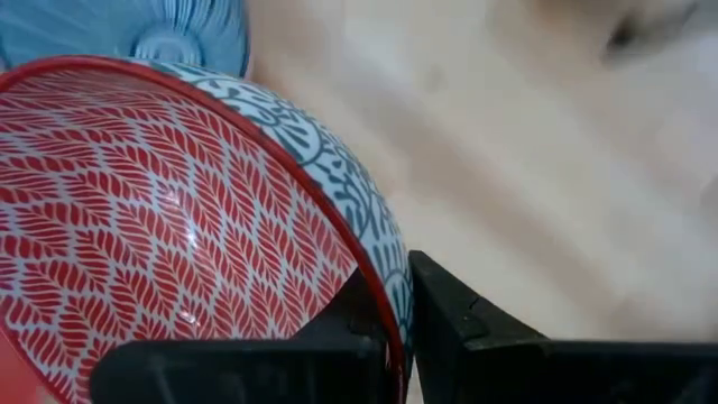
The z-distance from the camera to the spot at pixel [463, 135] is 26.2cm.
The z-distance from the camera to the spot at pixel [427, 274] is 8.7cm.
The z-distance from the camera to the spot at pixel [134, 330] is 13.0cm.
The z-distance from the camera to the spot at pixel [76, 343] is 12.2cm.
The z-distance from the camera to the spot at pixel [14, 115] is 9.2cm.
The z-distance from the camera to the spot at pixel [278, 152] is 7.1cm.
